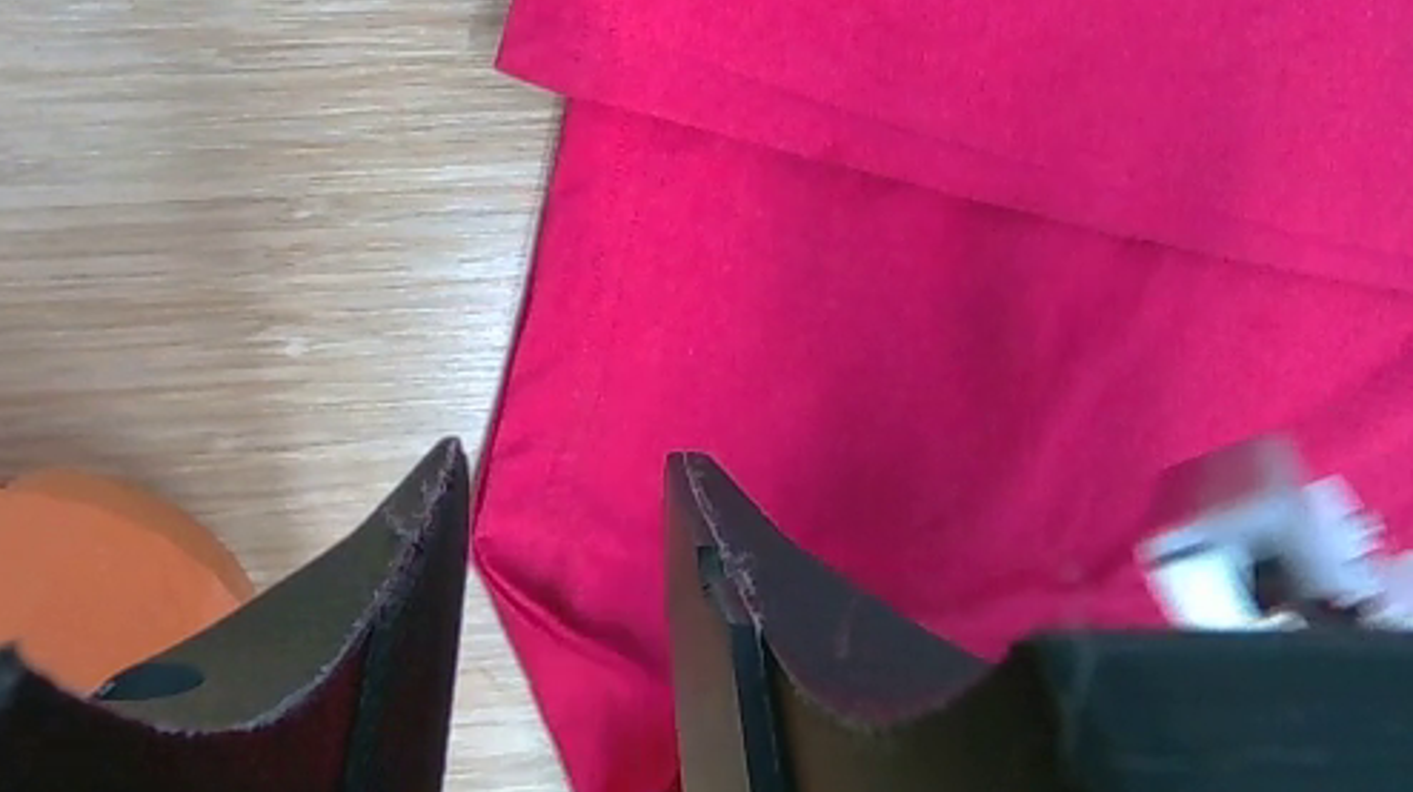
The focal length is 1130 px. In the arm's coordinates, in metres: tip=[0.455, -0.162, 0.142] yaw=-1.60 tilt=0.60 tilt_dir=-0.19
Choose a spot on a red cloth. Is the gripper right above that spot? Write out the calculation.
Red cloth: pixel (1031, 64)
Going straight down, the gripper lands at: (517, 256)
Error right in the picture ≈ 0.121 m
Error up in the picture ≈ 0.046 m
Picture right, in the arm's axes = (cos(yaw), sin(yaw)) = (cos(-1.60), sin(-1.60)) = (-0.029, -1.000)
Picture up, in the arm's axes = (-sin(yaw), cos(yaw)) = (1.000, -0.029)
Move = error right × picture right + error up × picture up = 0.121 × (-0.029, -1.000) + 0.046 × (1.000, -0.029) = (0.042, -0.122) m
Goal = tip + move = (0.455, -0.162) + (0.042, -0.122) = (0.497, -0.284) m
Distance to move = √(0.042² + (-0.122)²) = 0.129 m
Lined up (within 0.02 m)? 0.129 ≥ 0.02, so no
